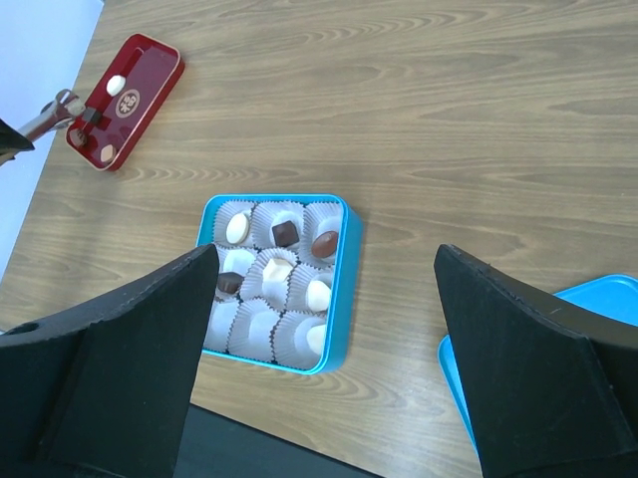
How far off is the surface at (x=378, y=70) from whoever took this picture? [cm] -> Estimated at 49.7 cm.
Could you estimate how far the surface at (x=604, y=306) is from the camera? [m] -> Approximately 0.339 m.
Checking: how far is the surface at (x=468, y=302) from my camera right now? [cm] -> About 12.0 cm.
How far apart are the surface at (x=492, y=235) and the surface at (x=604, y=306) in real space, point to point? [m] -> Around 0.112 m.
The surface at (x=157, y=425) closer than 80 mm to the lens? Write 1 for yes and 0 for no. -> 0
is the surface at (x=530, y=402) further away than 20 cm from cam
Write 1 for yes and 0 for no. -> 0
